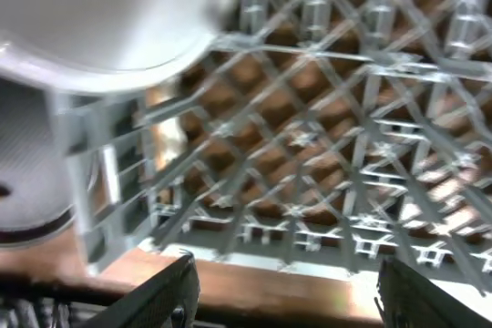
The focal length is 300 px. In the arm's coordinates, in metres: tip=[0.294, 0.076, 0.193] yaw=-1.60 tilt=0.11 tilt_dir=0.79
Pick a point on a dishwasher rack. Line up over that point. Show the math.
Dishwasher rack: at (478, 50)
Spot straight below the gripper: (307, 128)
Error right in the image ~ 0.137 m
Error up in the image ~ 0.070 m
Image right, in the arm's axes = (cos(yaw), sin(yaw)) = (cos(-1.60), sin(-1.60)) = (-0.029, -1.000)
Image up, in the arm's axes = (-sin(yaw), cos(yaw)) = (1.000, -0.029)
Move = error right * image right + error up * image up = 0.137 * (-0.029, -1.000) + 0.070 * (1.000, -0.029) = (0.066, -0.139) m
Target = tip + move = (0.294, 0.076) + (0.066, -0.139) = (0.360, -0.063) m
Distance to move = sqrt(0.066**2 + (-0.139)**2) = 0.154 m
Lined up before moving (within 0.02 m)? 0.154 >= 0.02, so no
